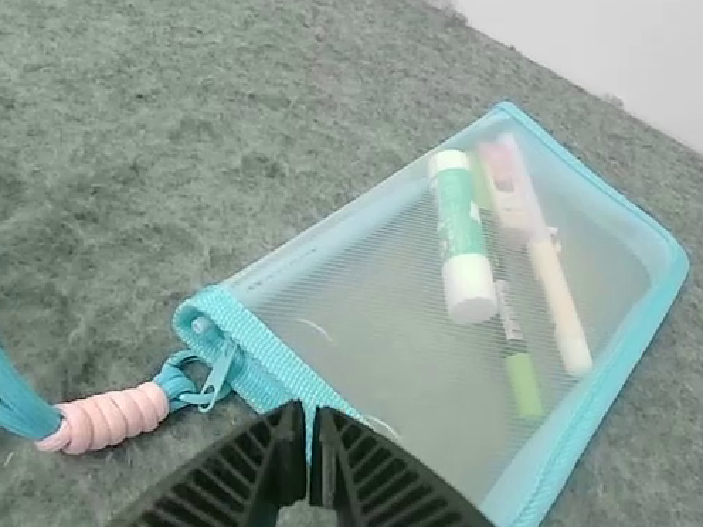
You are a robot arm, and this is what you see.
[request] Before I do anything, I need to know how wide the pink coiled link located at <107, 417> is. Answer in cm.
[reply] 1.6 cm.
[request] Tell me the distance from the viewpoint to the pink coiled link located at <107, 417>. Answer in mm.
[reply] 202 mm.
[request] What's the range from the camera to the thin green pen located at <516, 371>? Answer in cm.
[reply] 28.1 cm.
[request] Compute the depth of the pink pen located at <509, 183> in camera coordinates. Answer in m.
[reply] 0.359 m.
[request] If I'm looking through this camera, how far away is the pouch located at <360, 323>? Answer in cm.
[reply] 27.1 cm.
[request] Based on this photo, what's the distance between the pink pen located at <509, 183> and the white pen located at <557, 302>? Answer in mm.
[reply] 81 mm.
